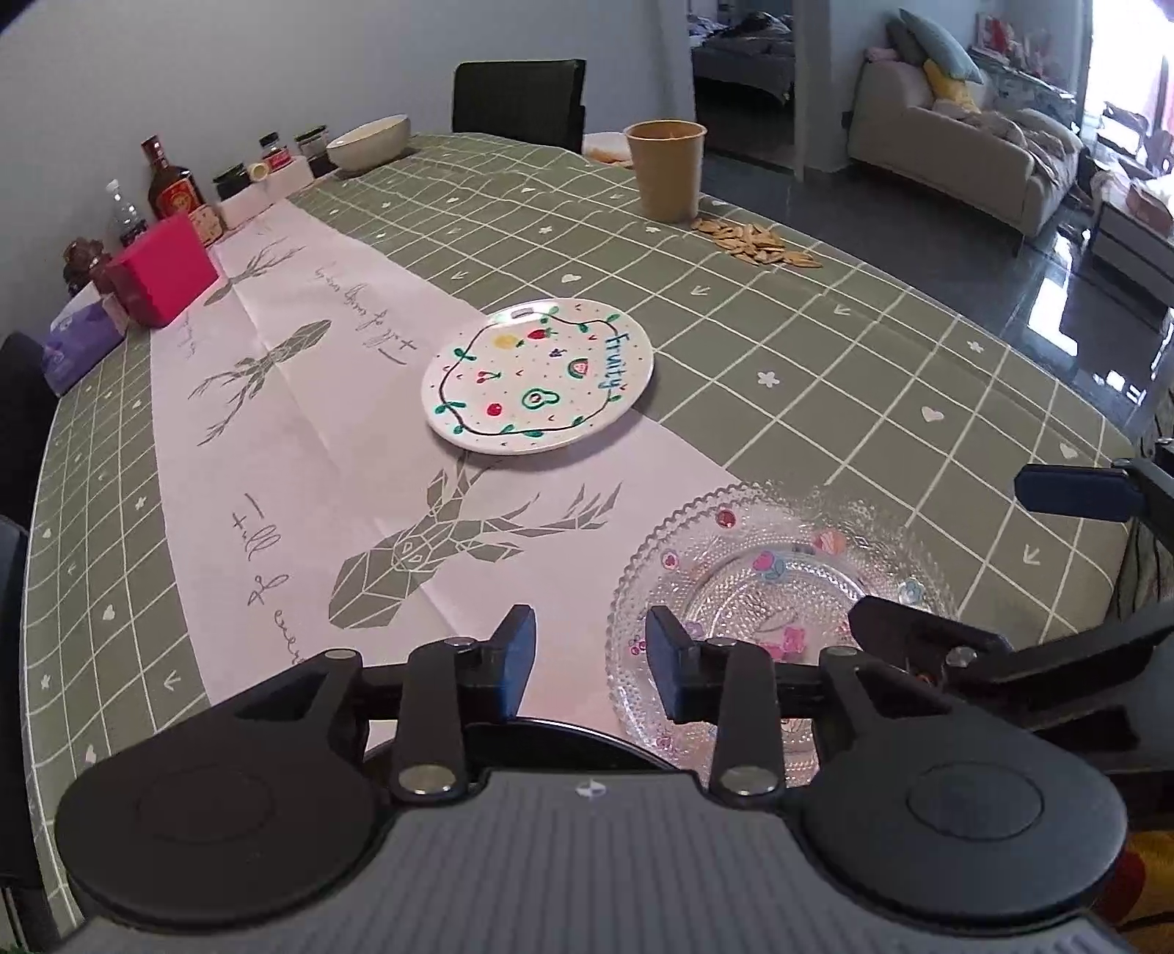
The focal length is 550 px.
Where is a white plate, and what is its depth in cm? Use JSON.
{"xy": [548, 372], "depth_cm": 33.4}
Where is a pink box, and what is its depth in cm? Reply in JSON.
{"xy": [156, 276], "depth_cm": 50.4}
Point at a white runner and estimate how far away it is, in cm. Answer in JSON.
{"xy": [295, 445], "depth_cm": 33.8}
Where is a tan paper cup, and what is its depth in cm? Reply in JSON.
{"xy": [666, 147], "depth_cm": 39.3}
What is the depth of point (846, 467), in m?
0.267
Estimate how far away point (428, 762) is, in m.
0.063
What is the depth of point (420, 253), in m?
0.489
